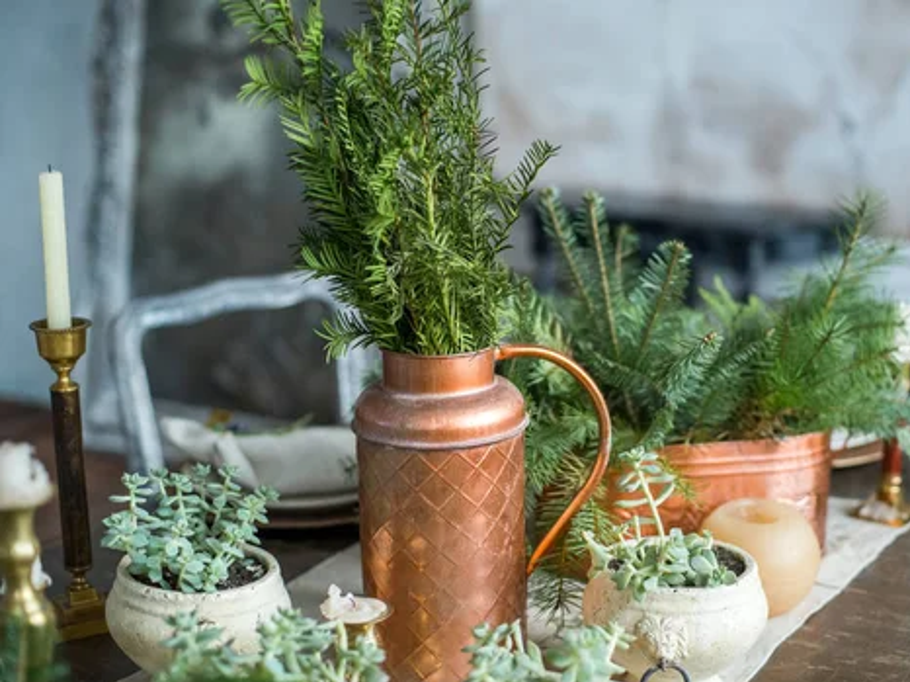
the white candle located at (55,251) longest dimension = 13 cm
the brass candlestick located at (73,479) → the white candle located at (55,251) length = 19 cm
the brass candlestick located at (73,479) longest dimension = 25 cm
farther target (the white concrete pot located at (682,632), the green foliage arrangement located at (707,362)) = the green foliage arrangement
